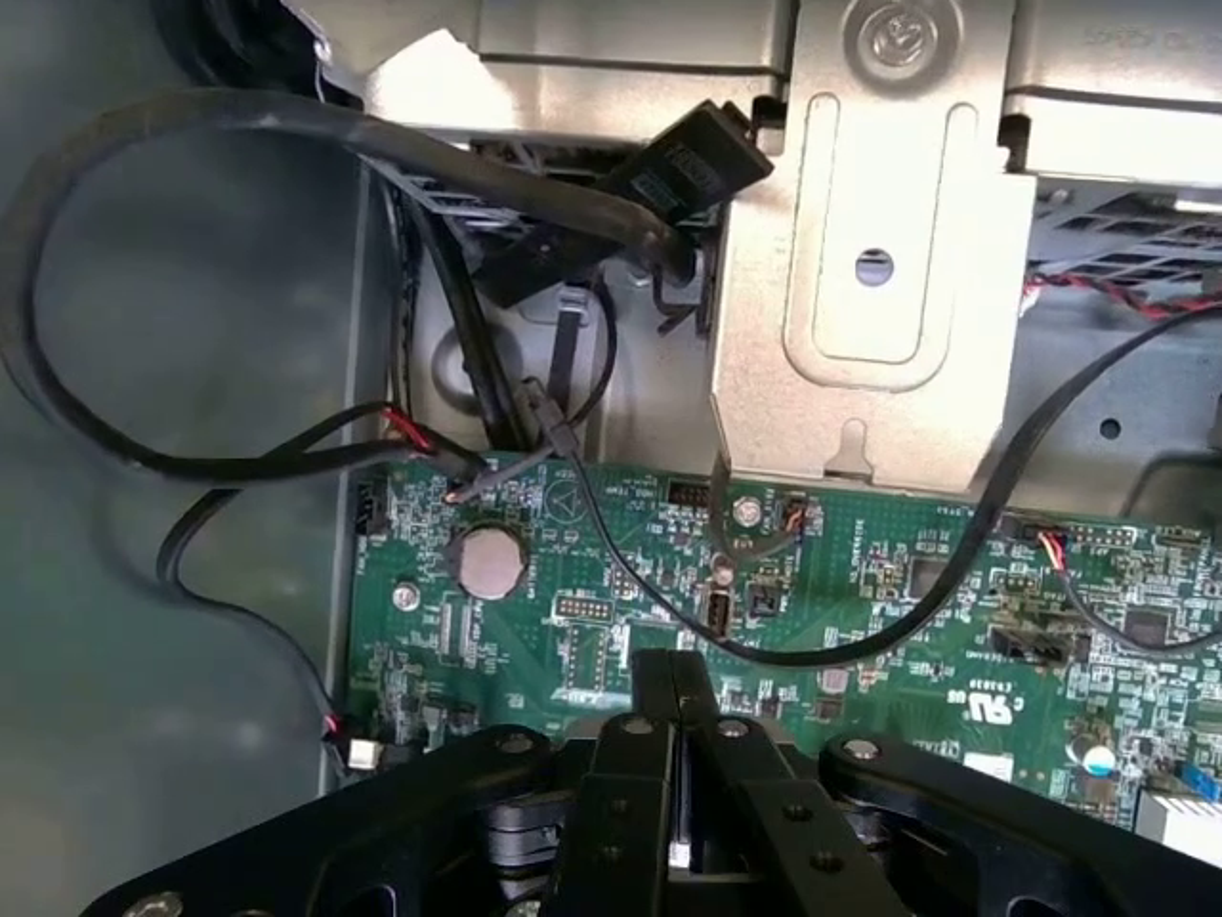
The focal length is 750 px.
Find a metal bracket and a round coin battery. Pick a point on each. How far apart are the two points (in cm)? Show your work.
Metal bracket: pixel (869, 287), depth: about 12.3 cm
Round coin battery: pixel (491, 562), depth: about 21.3 cm
Difference across the image: about 9.5 cm
Depth difference = 21.3 - 12.3 = 9.0 cm
Total distance = sqrt(difference across the image^2 + depth difference^2) = sqrt(9.5^2 + 9.0^2) = 13.1 cm
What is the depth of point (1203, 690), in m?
0.203
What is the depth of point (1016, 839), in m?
0.083
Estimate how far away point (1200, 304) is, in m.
0.196
